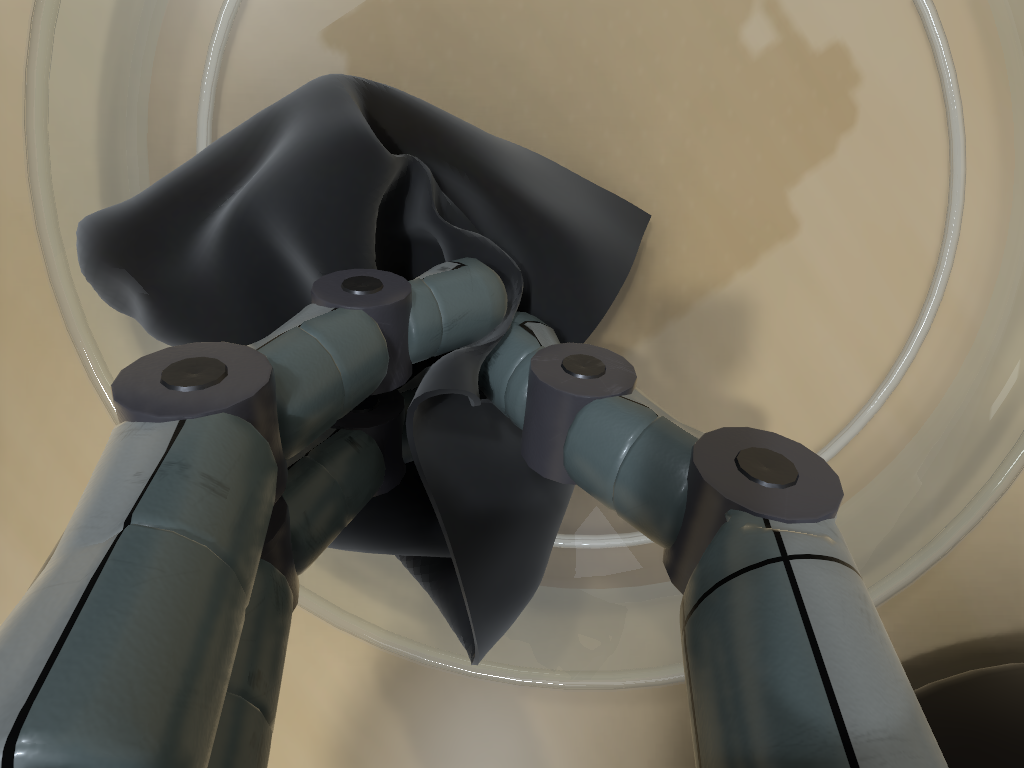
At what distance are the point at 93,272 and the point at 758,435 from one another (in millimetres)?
120

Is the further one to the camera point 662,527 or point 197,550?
point 662,527

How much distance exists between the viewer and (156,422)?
0.07 m

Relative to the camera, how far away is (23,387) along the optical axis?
145 millimetres

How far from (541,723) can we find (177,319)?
0.413 feet

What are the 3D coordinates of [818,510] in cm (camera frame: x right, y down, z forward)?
(3.8, 1.6, 7.9)

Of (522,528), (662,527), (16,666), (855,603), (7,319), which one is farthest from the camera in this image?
(7,319)

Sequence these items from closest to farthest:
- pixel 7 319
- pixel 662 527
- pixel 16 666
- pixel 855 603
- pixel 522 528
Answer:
pixel 16 666 < pixel 855 603 < pixel 662 527 < pixel 522 528 < pixel 7 319

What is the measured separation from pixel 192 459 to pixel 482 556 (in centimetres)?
6.1

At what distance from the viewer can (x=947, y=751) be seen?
0.423 ft

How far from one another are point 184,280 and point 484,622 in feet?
0.28

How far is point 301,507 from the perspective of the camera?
0.09 metres

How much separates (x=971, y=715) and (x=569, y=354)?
0.394 ft

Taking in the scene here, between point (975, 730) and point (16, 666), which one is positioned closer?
point (16, 666)

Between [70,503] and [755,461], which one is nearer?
[755,461]

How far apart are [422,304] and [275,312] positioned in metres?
0.04

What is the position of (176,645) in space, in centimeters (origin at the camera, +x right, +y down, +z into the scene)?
(-2.5, 2.0, 4.8)

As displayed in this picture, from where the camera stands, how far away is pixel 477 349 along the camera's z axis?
0.365 feet

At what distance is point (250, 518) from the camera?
0.06 m

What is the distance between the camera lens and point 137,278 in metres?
0.12

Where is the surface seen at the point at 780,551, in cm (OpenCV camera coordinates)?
(3.0, 1.9, 7.1)

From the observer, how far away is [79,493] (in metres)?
0.15

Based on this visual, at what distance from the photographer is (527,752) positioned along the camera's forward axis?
15.7cm
